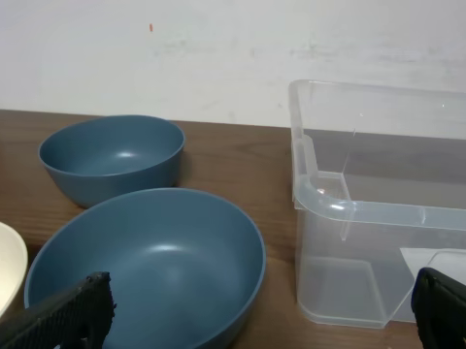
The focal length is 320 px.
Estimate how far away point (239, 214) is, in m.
0.284
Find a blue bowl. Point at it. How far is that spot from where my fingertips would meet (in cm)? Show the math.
Where the fingertips would meet: pixel (253, 286), depth: about 9.5 cm
Blue bowl: pixel (111, 156), depth: about 46.1 cm
Forward = object depth - fingertip depth = 46.1 - 9.5 = 36.6 cm
Right of the fingertips: about -21.3 cm
Down from the fingertips: about -6.1 cm
Straight-line distance = sqrt(forward^2 + right^2 + down^2) = sqrt(36.6^2 + (-21.3)^2 + (-6.1)^2) = 42.8 cm
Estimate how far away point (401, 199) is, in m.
0.423
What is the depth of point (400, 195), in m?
0.432
